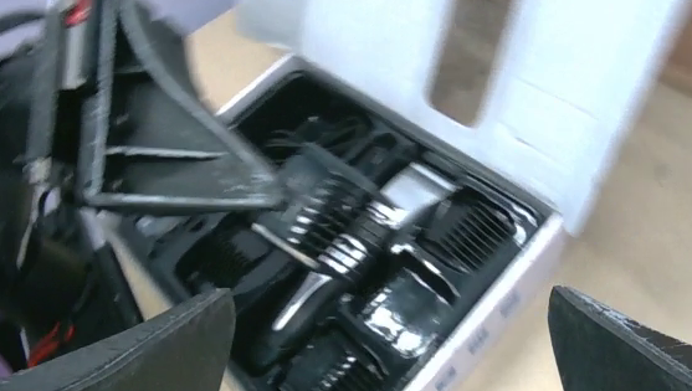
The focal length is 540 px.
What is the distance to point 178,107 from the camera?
10.14 inches

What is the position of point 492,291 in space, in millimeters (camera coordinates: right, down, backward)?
(83, 54, -295)

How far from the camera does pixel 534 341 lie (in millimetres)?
331

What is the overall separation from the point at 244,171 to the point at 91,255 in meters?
0.288

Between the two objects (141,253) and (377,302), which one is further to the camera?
(141,253)

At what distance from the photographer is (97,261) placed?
1.539 feet

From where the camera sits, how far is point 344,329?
0.325 m

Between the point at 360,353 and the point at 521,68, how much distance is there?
0.627 ft

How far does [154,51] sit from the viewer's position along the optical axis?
0.256 metres

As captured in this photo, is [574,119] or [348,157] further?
[348,157]

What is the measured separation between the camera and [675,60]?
1.327ft

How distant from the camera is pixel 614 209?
36.4cm

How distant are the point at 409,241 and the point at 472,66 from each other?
0.216m

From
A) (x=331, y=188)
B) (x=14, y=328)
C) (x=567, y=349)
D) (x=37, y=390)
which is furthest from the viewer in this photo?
(x=14, y=328)

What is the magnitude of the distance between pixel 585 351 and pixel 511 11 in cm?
45.6

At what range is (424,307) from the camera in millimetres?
315

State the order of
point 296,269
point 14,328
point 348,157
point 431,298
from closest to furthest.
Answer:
point 431,298 → point 296,269 → point 348,157 → point 14,328

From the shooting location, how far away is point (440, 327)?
300 millimetres

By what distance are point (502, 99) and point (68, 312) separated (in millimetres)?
357

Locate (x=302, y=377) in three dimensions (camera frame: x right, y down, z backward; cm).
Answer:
(-2.5, 10.7, -31.6)

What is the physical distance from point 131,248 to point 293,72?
0.189m

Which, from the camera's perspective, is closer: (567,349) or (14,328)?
(567,349)

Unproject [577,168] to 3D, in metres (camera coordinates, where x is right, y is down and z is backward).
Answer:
(0.128, -0.015, -0.289)
